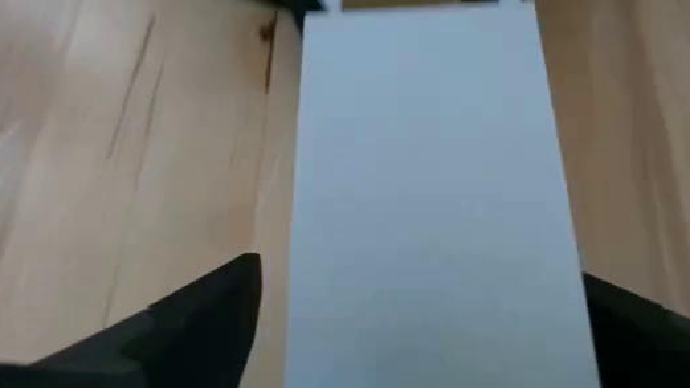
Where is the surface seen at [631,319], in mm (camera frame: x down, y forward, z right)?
(21, 70, 48)

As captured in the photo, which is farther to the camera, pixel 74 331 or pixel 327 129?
pixel 74 331

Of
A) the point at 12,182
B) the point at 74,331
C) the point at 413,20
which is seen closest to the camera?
the point at 413,20

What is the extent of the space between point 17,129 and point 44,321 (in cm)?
8.1

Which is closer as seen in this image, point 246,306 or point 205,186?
point 246,306

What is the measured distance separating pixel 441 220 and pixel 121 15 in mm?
179

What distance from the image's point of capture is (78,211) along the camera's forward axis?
0.500 feet

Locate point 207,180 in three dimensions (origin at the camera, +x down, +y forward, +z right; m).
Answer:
(-0.004, 0.149, -0.047)

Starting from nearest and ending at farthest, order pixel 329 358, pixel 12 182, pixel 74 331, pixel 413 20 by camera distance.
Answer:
pixel 329 358, pixel 413 20, pixel 74 331, pixel 12 182

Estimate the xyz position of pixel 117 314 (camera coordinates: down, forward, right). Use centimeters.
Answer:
(3.8, 13.5, -7.2)

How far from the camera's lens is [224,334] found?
0.077 metres

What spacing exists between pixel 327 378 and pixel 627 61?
0.469ft

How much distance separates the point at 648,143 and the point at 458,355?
106 mm

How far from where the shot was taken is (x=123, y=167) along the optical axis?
0.157 meters

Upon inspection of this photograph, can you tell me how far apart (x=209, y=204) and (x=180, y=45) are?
73mm

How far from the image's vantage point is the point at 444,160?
80 millimetres

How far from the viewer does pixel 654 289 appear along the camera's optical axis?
0.374 feet

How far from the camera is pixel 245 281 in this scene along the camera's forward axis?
0.285 ft

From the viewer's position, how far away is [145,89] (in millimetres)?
169

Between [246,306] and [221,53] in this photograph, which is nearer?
[246,306]

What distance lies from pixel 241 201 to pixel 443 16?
0.086 metres

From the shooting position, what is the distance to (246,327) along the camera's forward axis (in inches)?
3.47

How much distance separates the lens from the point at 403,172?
80 millimetres
